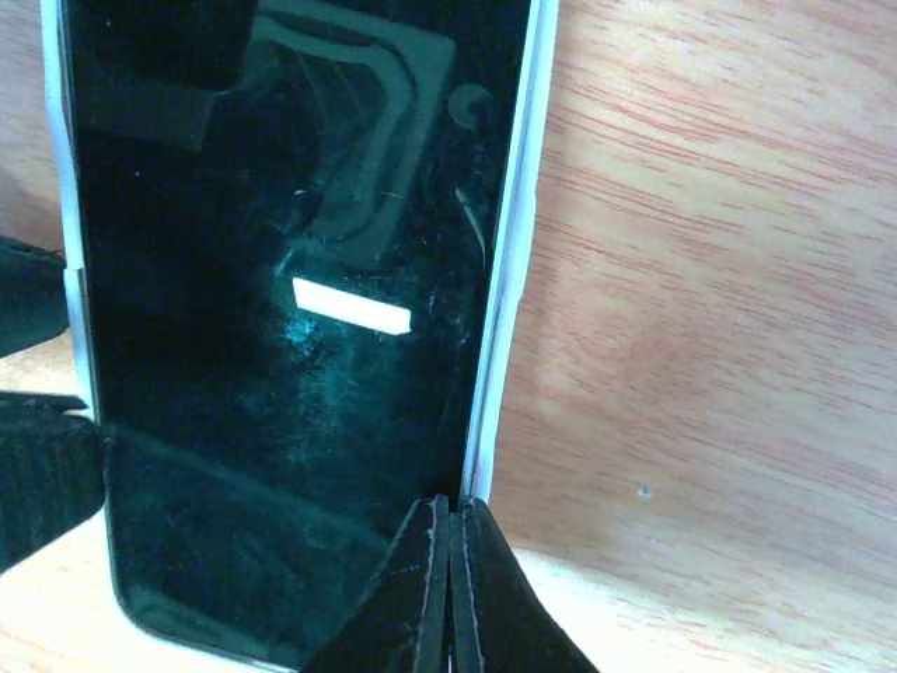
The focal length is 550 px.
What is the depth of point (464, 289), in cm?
8.8
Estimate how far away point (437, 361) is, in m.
0.09
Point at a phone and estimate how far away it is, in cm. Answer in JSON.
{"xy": [297, 178], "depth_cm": 8.7}
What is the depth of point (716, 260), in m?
0.09
